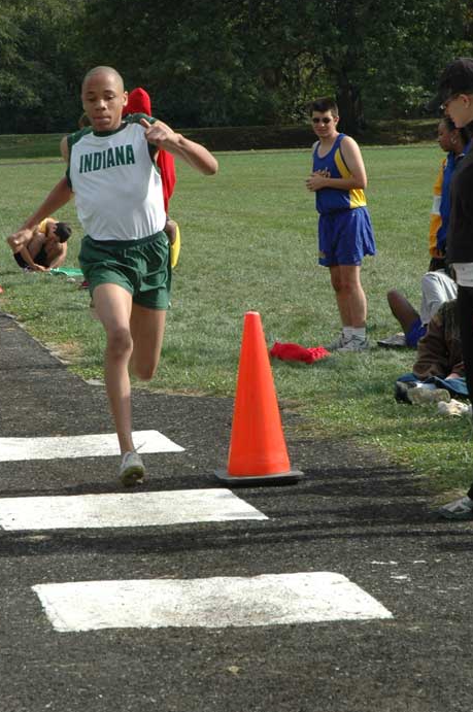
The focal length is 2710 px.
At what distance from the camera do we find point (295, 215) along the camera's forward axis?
161ft

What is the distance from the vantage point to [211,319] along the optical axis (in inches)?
1002

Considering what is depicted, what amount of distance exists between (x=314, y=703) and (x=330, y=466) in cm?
653

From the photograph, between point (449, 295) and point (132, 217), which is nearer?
point (132, 217)

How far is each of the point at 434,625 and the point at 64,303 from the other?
1878 centimetres

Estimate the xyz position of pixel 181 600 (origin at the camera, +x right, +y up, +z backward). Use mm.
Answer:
(-205, -917, -10178)

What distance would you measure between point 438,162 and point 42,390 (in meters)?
59.5

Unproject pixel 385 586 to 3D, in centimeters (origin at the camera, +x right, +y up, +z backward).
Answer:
(58, -89, -1046)

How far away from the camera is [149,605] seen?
396 inches

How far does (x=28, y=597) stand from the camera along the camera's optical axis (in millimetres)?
10324

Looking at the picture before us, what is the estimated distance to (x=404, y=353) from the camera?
837 inches

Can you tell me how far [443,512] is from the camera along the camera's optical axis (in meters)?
12.5

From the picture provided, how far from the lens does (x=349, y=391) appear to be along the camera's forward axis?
1861cm

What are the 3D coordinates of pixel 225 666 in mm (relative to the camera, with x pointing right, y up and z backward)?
(-37, -1012, -8845)

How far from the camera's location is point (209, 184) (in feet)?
225

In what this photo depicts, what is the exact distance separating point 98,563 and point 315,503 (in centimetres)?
221

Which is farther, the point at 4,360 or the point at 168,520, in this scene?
the point at 4,360

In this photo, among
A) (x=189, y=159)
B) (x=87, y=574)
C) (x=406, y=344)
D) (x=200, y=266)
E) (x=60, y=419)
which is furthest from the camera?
(x=200, y=266)

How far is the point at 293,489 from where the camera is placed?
1374 cm

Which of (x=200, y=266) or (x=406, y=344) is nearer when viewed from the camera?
(x=406, y=344)

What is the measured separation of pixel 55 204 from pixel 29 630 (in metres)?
5.08

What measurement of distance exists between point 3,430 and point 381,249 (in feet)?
65.5

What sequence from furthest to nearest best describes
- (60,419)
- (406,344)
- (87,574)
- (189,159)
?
(406,344) > (60,419) > (189,159) > (87,574)
